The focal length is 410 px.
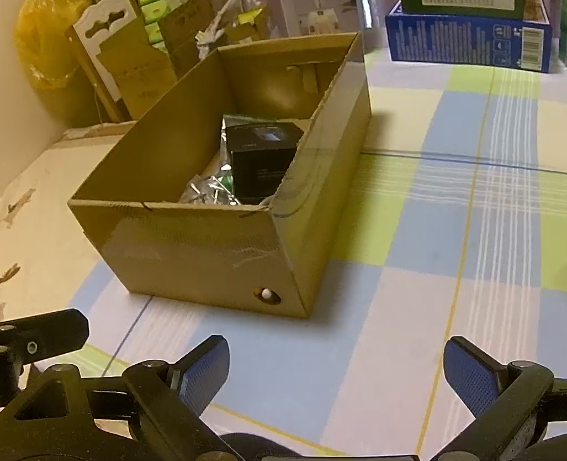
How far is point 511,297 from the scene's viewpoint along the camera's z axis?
1.020ft

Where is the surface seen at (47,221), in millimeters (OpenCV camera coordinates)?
(-750, -34, 1155)

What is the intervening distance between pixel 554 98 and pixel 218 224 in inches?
20.77

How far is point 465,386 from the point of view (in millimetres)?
104

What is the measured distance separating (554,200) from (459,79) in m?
0.30

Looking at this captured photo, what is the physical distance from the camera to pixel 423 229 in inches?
15.49

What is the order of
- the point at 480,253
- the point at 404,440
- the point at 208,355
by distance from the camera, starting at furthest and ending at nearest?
1. the point at 480,253
2. the point at 404,440
3. the point at 208,355

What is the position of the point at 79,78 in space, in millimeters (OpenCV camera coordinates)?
(-855, -619, 1470)

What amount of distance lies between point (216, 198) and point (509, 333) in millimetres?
311

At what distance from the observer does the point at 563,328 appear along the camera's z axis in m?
0.27

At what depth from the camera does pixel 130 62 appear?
4.087 ft

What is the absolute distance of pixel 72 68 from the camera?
1.40 metres

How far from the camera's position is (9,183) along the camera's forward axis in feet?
4.74

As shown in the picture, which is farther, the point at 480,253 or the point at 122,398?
the point at 480,253

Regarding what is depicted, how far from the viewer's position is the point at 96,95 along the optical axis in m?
1.53

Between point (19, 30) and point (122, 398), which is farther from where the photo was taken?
point (19, 30)

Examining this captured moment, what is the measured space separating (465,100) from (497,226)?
25.5 centimetres

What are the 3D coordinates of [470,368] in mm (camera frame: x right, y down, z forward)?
(52, 39, 102)

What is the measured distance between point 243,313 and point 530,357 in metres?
0.25

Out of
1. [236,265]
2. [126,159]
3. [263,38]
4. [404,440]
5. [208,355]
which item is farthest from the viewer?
[263,38]

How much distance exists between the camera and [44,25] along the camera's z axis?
4.034 feet

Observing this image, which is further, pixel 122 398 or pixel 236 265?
pixel 236 265

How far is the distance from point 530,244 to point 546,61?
39.7cm
